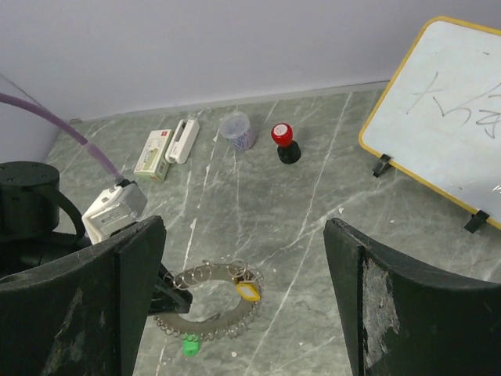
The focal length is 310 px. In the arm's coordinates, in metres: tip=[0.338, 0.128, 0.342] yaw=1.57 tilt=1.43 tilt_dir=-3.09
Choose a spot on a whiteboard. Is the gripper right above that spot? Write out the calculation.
Whiteboard: pixel (434, 121)
Spot straight below the gripper: (332, 318)
Error right in the image: about 0.183 m
Error up in the image: about 0.244 m
Image right, in the arm's axes = (cos(yaw), sin(yaw)) = (cos(1.57), sin(1.57)) = (0.001, 1.000)
Image up, in the arm's axes = (-sin(yaw), cos(yaw)) = (-1.000, 0.001)
Move = error right * image right + error up * image up = 0.183 * (0.001, 1.000) + 0.244 * (-1.000, 0.001) = (-0.244, 0.183) m
Goal = tip + move = (0.338, 0.128) + (-0.244, 0.183) = (0.094, 0.311) m
Distance to move = sqrt((-0.244)^2 + 0.183^2) = 0.305 m
Lined up (within 0.02 m)? 0.305 >= 0.02, so no
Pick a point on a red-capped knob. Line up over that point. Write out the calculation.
Red-capped knob: pixel (282, 131)
Spot straight below the gripper: (332, 318)
Error right in the image: about -0.038 m
Error up in the image: about 0.278 m
Image right, in the arm's axes = (cos(yaw), sin(yaw)) = (cos(1.57), sin(1.57)) = (0.001, 1.000)
Image up, in the arm's axes = (-sin(yaw), cos(yaw)) = (-1.000, 0.001)
Move = error right * image right + error up * image up = -0.038 * (0.001, 1.000) + 0.278 * (-1.000, 0.001) = (-0.278, -0.038) m
Goal = tip + move = (0.338, 0.128) + (-0.278, -0.038) = (0.060, 0.090) m
Distance to move = sqrt((-0.278)^2 + (-0.038)^2) = 0.281 m
Lined up before the move (within 0.02 m)? 0.281 >= 0.02, so no
